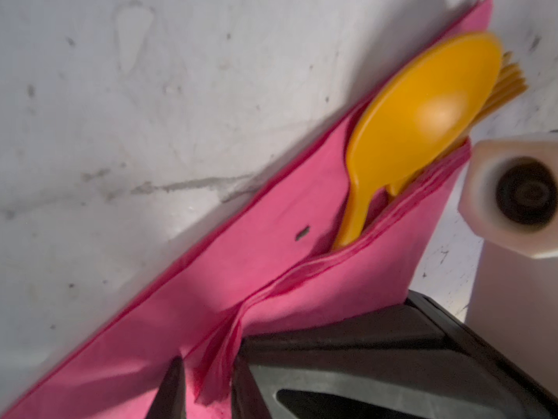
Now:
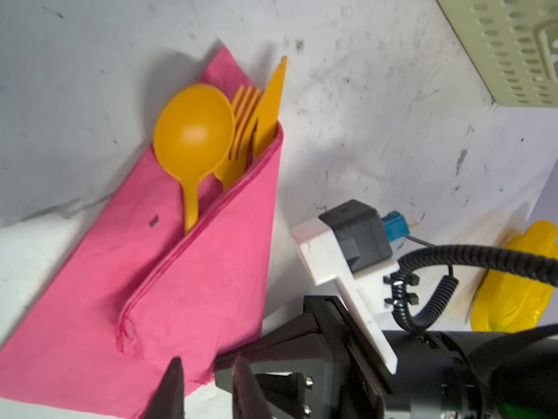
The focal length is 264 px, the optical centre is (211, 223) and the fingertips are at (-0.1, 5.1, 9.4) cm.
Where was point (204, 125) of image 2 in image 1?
[459, 99]
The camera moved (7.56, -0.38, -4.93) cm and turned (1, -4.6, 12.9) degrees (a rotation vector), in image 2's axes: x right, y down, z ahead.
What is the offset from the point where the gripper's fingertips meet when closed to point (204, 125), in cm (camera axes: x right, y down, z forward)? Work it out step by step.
In image 1: (459, 99)
Lens distortion: small
Corrected for the turn = (459, 99) rotated by (-1, 4.6, -12.9) degrees = (462, 37)
Parallax in x = 462 - 204 = 258 px
Pixels from centre = 462 - 211 = 251 px
Depth = (focal length × move right - pixels from centre × move ahead) / parallax = (264 × 7.56 - 251 × (-4.93)) / 258 = (1995.84 - (-1237.43)) / 258 = 3233.27 / 258 = 12.5 cm
Right of the camera ≈ -0.3 cm
Down from the camera ≈ -4.4 cm
From the fingertips = (right, down, depth) - fingertips = (-0.3, -4.4, 12.5) - (-0.1, 5.1, 9.4) = (-0.2, -9.5, 3.1) cm
Would the fingertips close on that exact spot? no
